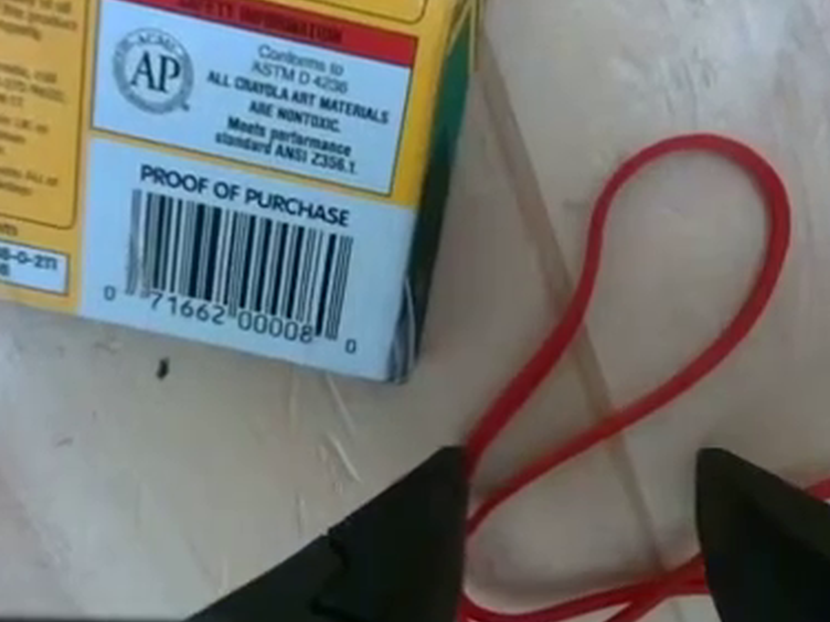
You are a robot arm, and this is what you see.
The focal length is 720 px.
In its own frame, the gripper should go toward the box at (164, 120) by 5 cm to the left and 5 cm up.
